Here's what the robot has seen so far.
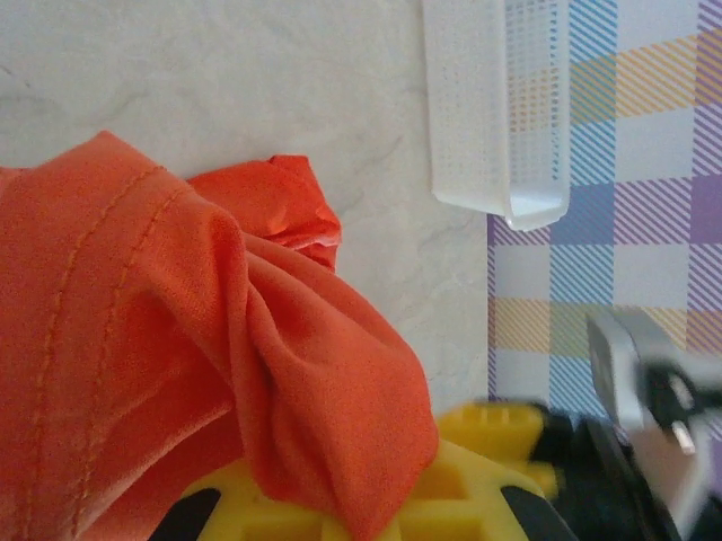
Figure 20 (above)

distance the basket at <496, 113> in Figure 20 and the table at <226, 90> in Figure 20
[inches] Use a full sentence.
In the real scene, the basket at <496, 113> in Figure 20 and the table at <226, 90> in Figure 20 are separated by 10.3 inches, point to point.
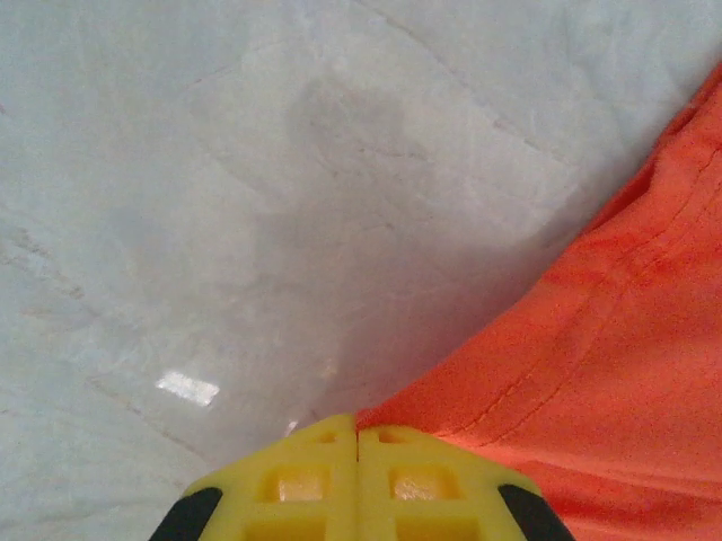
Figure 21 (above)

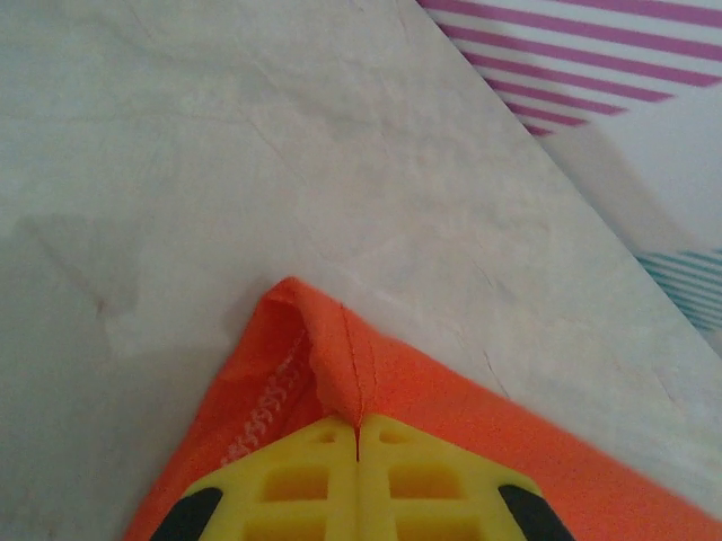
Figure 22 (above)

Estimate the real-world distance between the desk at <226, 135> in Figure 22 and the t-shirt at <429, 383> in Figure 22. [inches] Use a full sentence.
The desk at <226, 135> in Figure 22 and the t-shirt at <429, 383> in Figure 22 sit about 3.5 inches from each other.
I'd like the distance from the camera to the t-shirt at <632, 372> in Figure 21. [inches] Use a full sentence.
The z-distance from the camera to the t-shirt at <632, 372> in Figure 21 is 5.0 inches.
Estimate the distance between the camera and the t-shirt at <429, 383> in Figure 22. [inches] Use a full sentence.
Seen from the camera, the t-shirt at <429, 383> in Figure 22 lies at a depth of 5.2 inches.
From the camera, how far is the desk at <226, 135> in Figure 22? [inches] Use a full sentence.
The camera depth at the desk at <226, 135> in Figure 22 is 4.0 inches.
